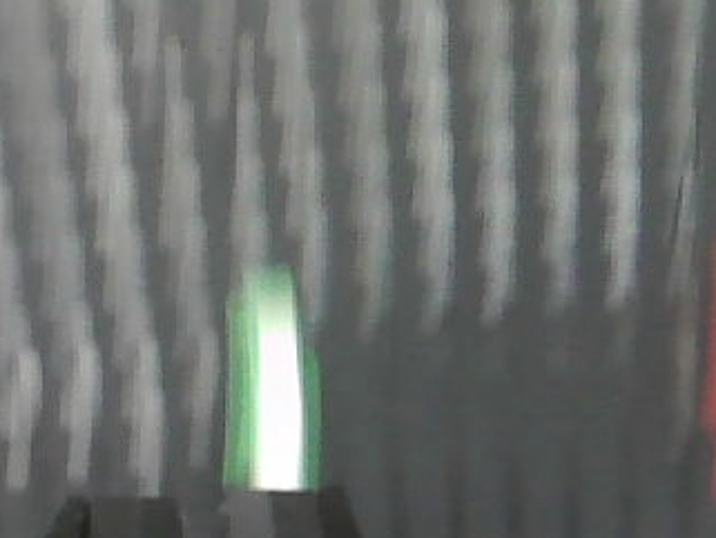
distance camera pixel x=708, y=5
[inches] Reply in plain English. Looks like 11.3 in.
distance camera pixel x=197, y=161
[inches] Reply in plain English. Looks like 10.7 in.
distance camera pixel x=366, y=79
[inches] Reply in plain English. Looks like 10.8 in.
